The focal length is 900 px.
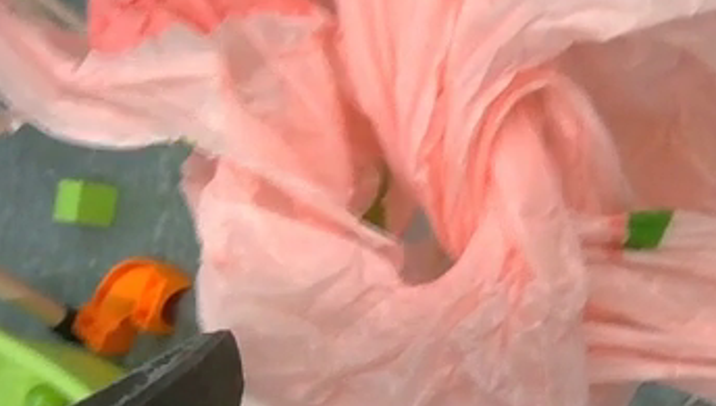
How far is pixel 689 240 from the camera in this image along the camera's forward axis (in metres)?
0.163

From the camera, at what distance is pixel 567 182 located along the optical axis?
0.156 m

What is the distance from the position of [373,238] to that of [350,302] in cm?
1.2

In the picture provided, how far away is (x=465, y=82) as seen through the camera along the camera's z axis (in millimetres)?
144

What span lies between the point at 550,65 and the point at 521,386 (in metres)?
0.054

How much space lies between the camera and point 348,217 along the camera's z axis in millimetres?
159

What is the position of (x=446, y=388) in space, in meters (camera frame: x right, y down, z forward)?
(0.015, 0.032, 0.153)

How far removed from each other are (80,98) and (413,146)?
6.0 cm

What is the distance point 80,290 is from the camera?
594mm

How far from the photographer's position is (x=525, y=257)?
0.146 metres

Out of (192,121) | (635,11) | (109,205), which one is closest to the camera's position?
(635,11)

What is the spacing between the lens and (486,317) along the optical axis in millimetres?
148

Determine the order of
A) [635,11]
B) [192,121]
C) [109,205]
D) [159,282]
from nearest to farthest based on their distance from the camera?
[635,11] → [192,121] → [159,282] → [109,205]

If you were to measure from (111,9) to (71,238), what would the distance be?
1.504ft

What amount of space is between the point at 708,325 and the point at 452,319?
50 millimetres

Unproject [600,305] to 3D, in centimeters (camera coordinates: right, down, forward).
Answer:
(4.6, 1.9, 16.4)

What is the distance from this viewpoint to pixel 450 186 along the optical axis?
15.0cm

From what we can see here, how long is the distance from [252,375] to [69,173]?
49.4 cm

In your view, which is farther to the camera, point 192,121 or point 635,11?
point 192,121

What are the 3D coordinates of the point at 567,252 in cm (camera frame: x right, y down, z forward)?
(3.5, 0.8, 14.7)

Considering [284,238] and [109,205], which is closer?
[284,238]

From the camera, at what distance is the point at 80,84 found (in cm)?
16.9

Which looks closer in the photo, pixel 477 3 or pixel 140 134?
pixel 477 3
